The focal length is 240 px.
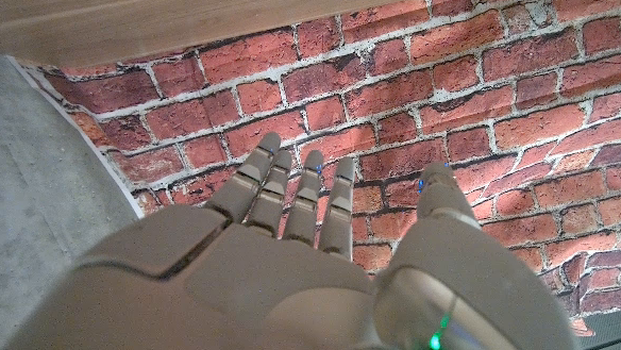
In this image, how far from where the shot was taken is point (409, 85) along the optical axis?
1.694 ft

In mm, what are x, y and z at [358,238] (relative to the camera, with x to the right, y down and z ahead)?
(125, 152, 595)

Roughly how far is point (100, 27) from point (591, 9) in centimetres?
86.2

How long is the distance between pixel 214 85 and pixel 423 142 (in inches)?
18.07

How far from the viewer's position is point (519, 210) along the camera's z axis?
590 millimetres

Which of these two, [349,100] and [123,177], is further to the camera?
[349,100]

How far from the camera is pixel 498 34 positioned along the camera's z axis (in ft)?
1.57

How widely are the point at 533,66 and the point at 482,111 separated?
12.5cm

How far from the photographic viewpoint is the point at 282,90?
517 millimetres

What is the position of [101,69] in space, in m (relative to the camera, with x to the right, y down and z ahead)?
(-0.386, -0.179, 0.458)

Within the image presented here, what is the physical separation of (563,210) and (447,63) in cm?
46.3

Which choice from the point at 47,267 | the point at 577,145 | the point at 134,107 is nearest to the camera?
the point at 47,267

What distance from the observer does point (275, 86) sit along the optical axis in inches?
20.09

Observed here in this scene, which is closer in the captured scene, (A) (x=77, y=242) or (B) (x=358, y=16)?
(A) (x=77, y=242)

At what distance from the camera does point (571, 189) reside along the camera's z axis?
1.899 feet

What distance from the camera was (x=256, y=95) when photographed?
51.0 centimetres

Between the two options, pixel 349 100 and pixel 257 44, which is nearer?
pixel 257 44

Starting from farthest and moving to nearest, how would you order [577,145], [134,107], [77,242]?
[577,145] > [134,107] > [77,242]

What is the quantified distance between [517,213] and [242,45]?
29.53 inches

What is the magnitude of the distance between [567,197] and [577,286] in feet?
0.71

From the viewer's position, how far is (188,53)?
1.601 ft

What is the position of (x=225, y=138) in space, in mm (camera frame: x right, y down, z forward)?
(-184, -72, 527)

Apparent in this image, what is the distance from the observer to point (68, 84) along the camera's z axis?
16.42 inches
